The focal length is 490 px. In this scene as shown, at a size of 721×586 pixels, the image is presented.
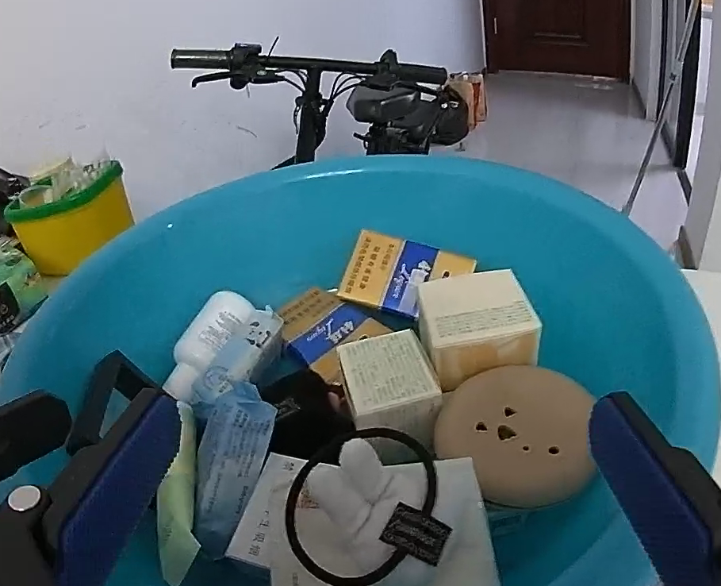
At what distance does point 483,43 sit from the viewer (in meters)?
3.440

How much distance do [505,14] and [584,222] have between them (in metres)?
3.850

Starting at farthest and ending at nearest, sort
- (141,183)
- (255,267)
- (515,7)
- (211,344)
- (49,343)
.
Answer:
(515,7)
(141,183)
(255,267)
(211,344)
(49,343)

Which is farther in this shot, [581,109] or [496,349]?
[581,109]

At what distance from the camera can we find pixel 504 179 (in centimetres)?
30.6

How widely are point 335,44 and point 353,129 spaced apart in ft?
1.100

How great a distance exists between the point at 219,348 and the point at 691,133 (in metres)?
2.461

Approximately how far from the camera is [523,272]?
0.296 metres

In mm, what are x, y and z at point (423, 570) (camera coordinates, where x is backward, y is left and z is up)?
(-136, -19, -89)

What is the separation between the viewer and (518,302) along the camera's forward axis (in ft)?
0.843

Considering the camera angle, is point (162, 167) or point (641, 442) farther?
point (162, 167)

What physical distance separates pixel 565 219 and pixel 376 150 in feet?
3.545

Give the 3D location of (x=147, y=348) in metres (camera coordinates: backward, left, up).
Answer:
(-0.299, 0.140, -0.039)

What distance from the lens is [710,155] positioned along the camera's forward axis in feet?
3.878

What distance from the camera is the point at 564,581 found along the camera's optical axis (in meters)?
0.108

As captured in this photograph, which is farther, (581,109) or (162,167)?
(581,109)

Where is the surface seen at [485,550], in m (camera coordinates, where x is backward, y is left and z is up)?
(-0.146, -0.041, -0.089)

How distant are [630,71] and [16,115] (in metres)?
3.947

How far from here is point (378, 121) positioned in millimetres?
1197

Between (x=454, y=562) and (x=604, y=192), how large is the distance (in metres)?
2.226

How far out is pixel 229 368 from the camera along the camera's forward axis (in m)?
0.269

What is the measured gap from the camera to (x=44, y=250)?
0.439 meters

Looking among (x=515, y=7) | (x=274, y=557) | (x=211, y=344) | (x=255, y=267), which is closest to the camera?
(x=274, y=557)
